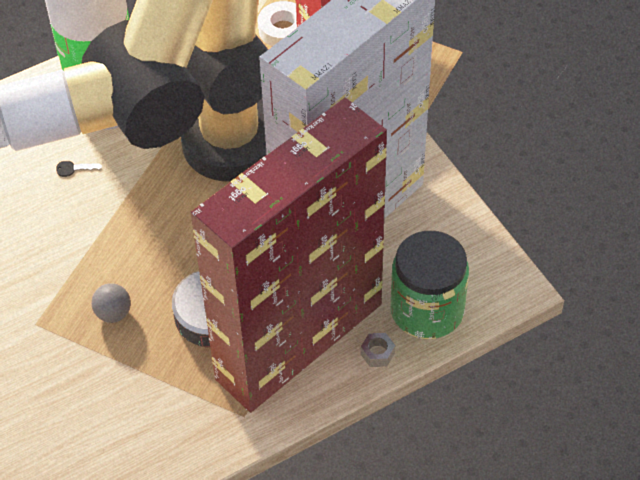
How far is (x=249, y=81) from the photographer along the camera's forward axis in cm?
162.4

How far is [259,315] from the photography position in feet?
4.715

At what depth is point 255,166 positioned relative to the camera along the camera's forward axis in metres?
1.368

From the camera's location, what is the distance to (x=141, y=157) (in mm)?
1765

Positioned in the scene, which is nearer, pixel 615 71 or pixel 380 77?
pixel 380 77

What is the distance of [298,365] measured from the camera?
5.172 ft

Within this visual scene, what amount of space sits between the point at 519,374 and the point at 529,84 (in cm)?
62.8

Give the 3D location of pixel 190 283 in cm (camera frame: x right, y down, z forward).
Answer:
(-14.0, 4.7, 161.8)

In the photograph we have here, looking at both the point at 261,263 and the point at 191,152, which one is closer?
the point at 261,263

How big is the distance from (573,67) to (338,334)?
1.368 metres

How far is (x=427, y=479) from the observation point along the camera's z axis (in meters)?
2.331

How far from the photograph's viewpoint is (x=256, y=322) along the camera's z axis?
144.2 centimetres

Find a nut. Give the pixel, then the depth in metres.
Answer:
(377, 341), 1.603 metres

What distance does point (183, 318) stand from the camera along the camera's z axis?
5.223 feet

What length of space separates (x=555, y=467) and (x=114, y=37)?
1.183m

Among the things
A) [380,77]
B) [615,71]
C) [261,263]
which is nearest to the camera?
[261,263]

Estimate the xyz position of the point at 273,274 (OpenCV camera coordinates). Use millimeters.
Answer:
(-44, 32, 1405)

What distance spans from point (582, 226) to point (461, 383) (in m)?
0.386

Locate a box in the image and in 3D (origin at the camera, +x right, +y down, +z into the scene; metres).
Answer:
[293, 252], at (-0.025, 0.012, 1.407)
